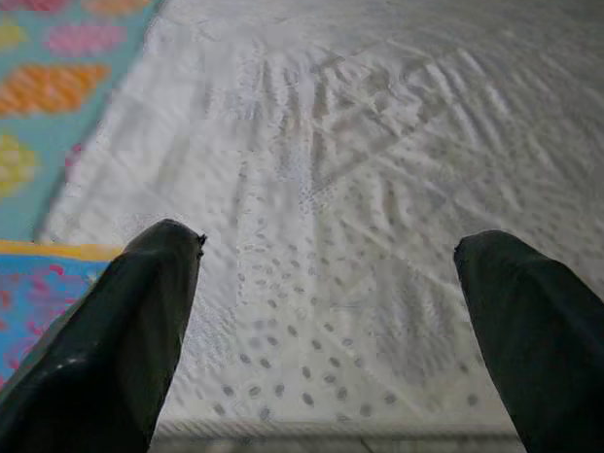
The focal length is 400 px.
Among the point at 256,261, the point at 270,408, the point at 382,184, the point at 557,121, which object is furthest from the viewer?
the point at 557,121

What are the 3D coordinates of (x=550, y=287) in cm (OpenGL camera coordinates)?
(4.3, -1.1, -7.0)

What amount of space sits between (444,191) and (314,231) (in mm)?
140

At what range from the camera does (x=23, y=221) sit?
1.125 ft

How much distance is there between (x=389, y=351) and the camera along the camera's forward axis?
0.270m

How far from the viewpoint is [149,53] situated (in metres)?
0.587

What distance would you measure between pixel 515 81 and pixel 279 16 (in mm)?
411

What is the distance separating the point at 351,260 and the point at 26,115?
417 mm

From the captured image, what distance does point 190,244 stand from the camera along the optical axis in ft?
0.307

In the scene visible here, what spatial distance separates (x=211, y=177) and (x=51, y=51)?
398 millimetres

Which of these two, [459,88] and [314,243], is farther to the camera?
[459,88]

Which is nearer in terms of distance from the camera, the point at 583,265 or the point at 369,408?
the point at 369,408

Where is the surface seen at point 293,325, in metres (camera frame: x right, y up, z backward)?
(-0.006, -0.070, -0.282)

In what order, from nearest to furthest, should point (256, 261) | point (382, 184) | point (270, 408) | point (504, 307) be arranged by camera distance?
point (504, 307) < point (270, 408) < point (256, 261) < point (382, 184)

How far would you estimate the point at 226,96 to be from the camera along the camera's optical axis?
19.89 inches

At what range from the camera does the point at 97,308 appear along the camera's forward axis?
6.2 cm

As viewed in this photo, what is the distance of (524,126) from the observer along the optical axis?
478mm

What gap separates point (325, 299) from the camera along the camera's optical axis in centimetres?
29.7

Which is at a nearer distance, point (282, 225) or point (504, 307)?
point (504, 307)

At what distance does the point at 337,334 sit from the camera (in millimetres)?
278

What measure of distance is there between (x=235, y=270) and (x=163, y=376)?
0.777 feet

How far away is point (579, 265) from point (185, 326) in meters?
0.347

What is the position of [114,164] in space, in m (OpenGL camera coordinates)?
(-0.191, 0.063, -0.403)
